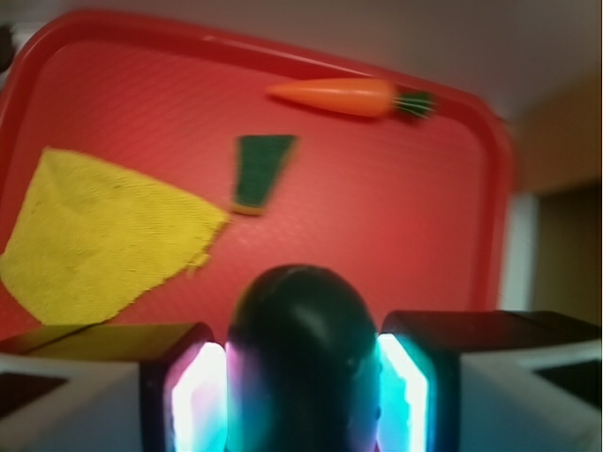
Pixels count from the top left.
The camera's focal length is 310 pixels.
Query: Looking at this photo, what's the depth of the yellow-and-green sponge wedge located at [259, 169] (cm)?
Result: 23.1 centimeters
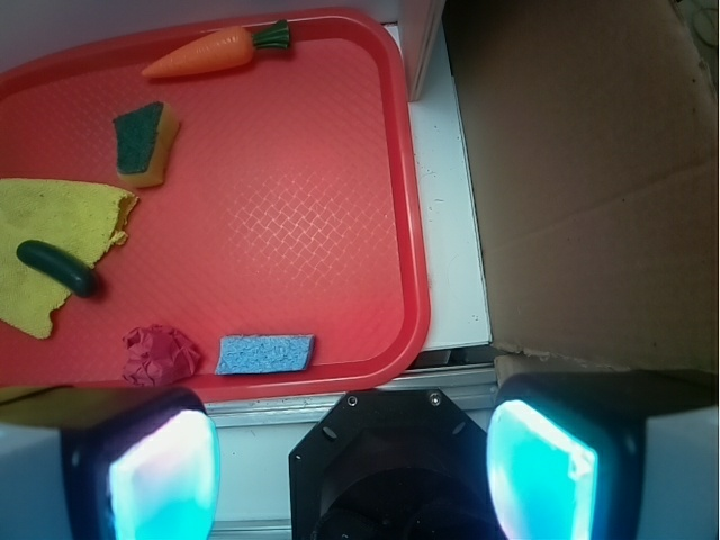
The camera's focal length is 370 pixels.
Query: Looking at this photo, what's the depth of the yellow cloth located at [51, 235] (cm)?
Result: 31.5 centimeters
